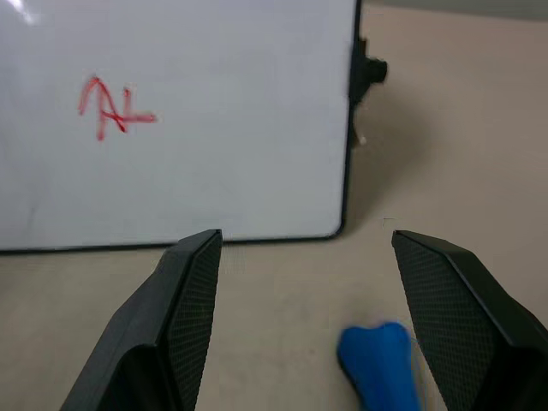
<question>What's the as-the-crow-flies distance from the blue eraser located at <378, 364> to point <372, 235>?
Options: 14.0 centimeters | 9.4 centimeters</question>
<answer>9.4 centimeters</answer>
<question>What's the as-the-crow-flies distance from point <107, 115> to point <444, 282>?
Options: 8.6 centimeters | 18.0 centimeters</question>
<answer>18.0 centimeters</answer>
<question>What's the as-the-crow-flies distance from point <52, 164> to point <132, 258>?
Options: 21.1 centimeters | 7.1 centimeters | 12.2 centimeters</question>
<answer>7.1 centimeters</answer>
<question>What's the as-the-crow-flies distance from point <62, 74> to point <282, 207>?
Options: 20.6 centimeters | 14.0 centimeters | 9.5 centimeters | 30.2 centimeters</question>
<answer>14.0 centimeters</answer>
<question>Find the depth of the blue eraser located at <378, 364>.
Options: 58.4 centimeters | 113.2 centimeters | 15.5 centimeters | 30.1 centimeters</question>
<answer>15.5 centimeters</answer>
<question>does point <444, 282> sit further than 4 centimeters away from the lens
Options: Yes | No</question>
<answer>Yes</answer>
